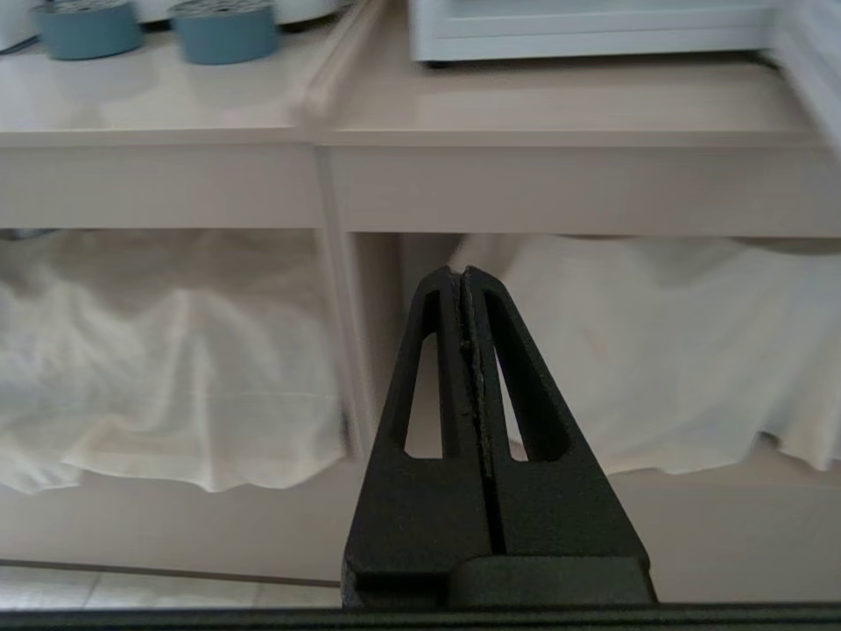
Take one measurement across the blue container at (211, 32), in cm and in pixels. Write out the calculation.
Physical size ≈ 11.1 cm
Edge pixels: (175, 32), (277, 32)
Size in pixels = 277 - 175 = 102 px
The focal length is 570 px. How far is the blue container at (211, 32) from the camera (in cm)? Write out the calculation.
Depth = focal length * physical size / size in pixels = 570 * 11.1 / 102 = 62.0 cm
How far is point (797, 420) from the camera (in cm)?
76.0
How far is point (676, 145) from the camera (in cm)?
46.3
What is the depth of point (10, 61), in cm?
69.1
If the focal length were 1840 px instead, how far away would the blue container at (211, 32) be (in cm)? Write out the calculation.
Depth = focal length * physical size / size in pixels = 1840 * 11.1 / 102 = 200.2 cm
